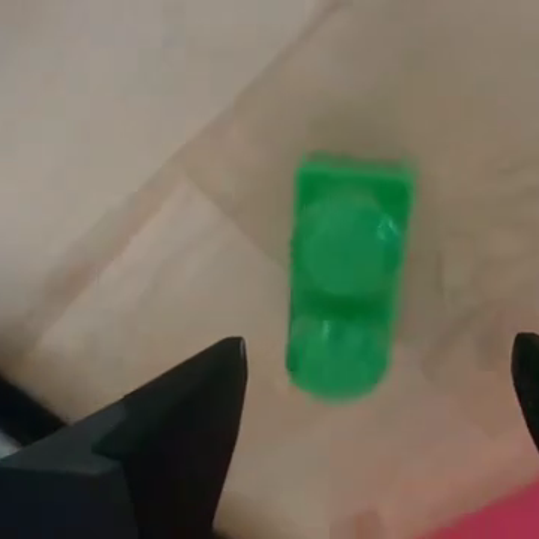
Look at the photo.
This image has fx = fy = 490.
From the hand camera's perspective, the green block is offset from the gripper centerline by 1.6 cm up.
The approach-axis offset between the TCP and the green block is 0.8 cm.
